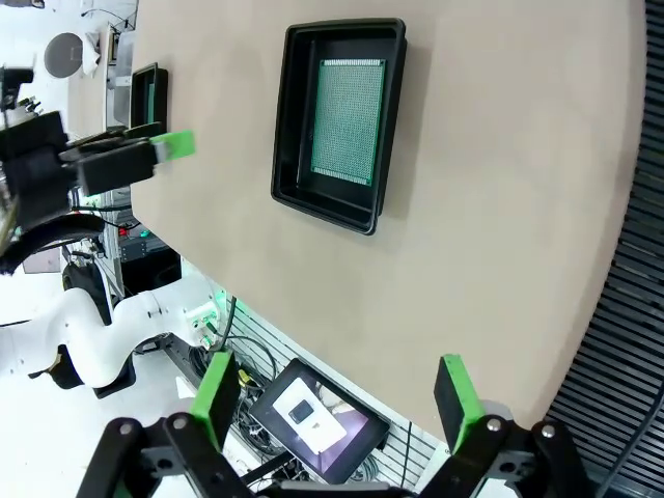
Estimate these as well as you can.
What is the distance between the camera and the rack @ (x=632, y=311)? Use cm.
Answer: 19.4 cm or so.
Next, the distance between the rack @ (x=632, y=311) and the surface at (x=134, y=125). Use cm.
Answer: Roughly 83.4 cm in a straight line.
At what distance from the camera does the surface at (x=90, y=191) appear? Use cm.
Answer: Roughly 22.7 cm.
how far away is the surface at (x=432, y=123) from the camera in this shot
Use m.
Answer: 0.290 m from the camera.
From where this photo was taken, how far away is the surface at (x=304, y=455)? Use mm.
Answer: Approximately 598 mm.
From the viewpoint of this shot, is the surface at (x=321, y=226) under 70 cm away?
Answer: yes
